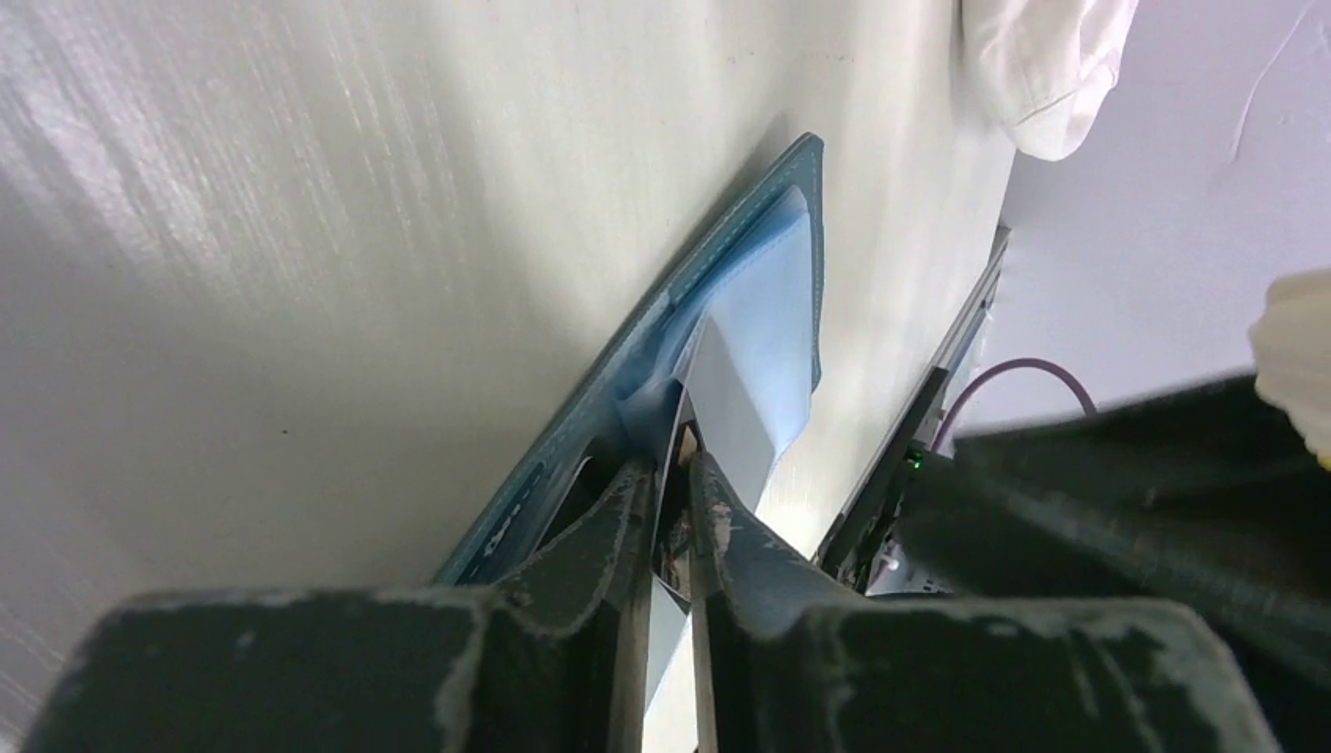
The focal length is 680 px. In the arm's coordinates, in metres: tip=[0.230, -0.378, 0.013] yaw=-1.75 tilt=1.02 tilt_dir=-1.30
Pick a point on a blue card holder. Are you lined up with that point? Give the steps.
Blue card holder: pixel (584, 438)
Where the gripper would land if it went straight down: (641, 453)
Error right in the picture ≈ -0.022 m
Error up in the picture ≈ 0.017 m
Picture right, in the arm's axes = (cos(yaw), sin(yaw)) = (cos(-1.75), sin(-1.75)) = (-0.178, -0.984)
Picture up, in the arm's axes = (-sin(yaw), cos(yaw)) = (0.984, -0.178)
Move = error right · picture right + error up · picture up = -0.022 · (-0.178, -0.984) + 0.017 · (0.984, -0.178) = (0.021, 0.019) m
Goal = tip + move = (0.230, -0.378) + (0.021, 0.019) = (0.251, -0.359) m
Length of the move = √(0.021² + 0.019²) = 0.028 m
Lined up (within 0.02 m)? 0.028 ≥ 0.02, so no
